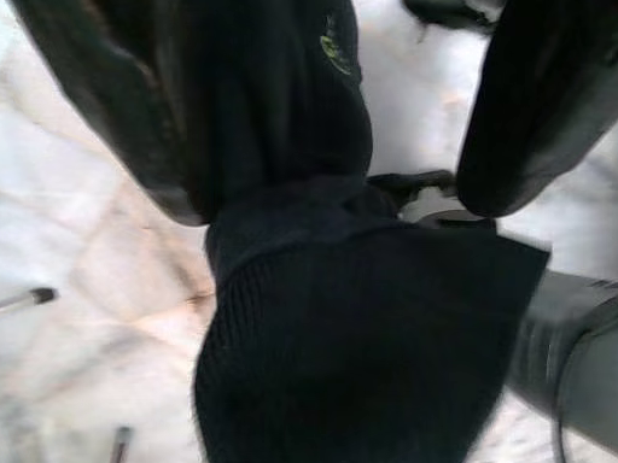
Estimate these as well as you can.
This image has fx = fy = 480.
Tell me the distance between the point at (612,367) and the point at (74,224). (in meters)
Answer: 0.826 meters.
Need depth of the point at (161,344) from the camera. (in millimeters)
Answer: 907 millimeters.
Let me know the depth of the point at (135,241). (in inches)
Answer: 33.3 inches.
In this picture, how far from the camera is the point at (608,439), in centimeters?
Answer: 23.1 centimeters.
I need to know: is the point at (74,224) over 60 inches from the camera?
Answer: No.
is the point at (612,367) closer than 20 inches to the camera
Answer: Yes.
